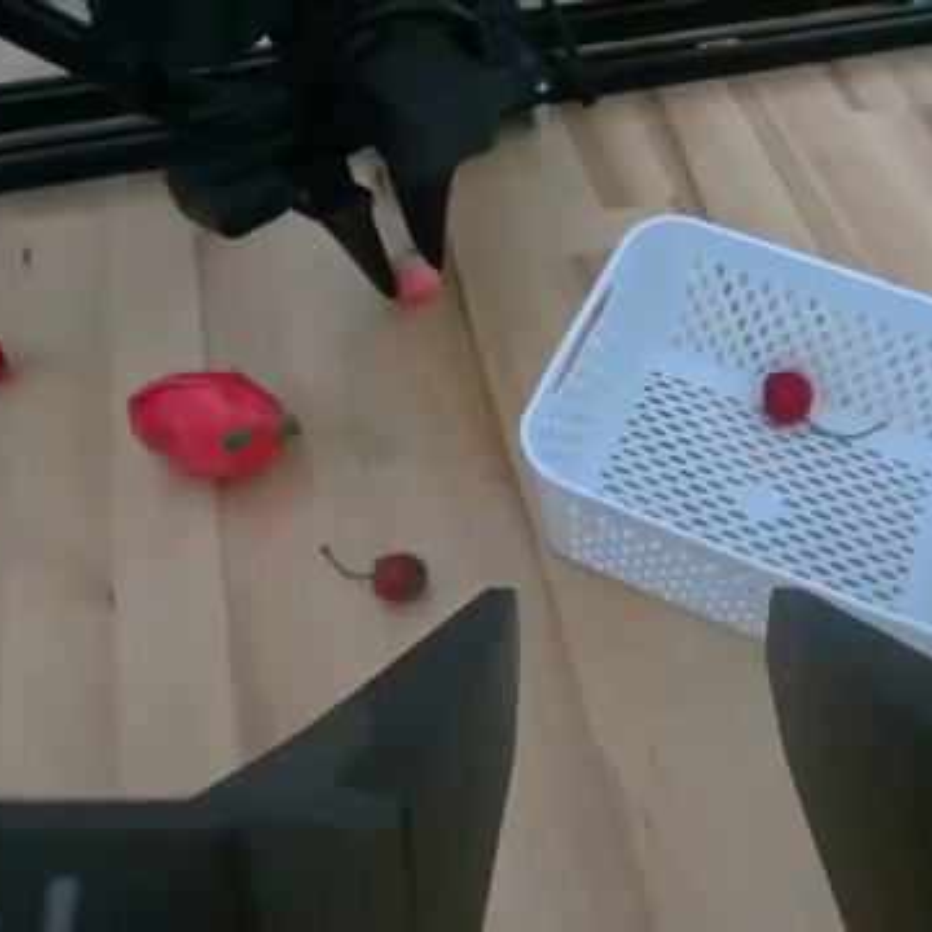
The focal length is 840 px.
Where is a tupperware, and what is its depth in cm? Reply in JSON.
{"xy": [793, 443], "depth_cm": 40.8}
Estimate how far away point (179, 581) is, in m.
0.367
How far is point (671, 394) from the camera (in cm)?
42.2
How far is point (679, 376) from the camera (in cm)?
42.8
